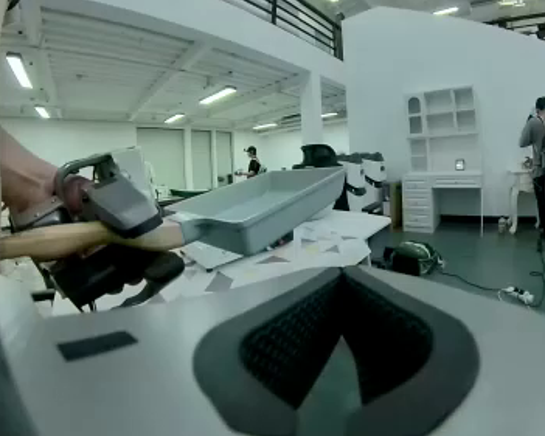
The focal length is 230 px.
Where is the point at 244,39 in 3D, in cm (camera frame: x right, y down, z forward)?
(-41.2, -184.4, 208.9)

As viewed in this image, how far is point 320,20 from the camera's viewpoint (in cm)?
307.2

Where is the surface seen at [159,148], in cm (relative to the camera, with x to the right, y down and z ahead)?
(-311.6, -171.0, 617.6)

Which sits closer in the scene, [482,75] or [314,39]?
[482,75]

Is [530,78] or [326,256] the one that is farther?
[530,78]

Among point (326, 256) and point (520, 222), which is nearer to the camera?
point (326, 256)

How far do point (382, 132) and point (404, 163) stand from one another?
58.0 centimetres

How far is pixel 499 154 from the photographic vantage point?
190.5 cm

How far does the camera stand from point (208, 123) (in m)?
6.154

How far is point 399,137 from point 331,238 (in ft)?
9.105

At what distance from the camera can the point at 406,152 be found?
2.796 metres

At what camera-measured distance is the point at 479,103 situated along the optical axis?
1891 millimetres

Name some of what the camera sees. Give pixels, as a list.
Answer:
- pan (252, 205)

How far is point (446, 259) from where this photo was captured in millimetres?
1800

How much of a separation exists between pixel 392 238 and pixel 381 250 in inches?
15.74

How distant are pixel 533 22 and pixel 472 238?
4.899 m

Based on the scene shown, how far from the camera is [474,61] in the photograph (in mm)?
1750

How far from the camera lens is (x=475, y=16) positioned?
3.158m
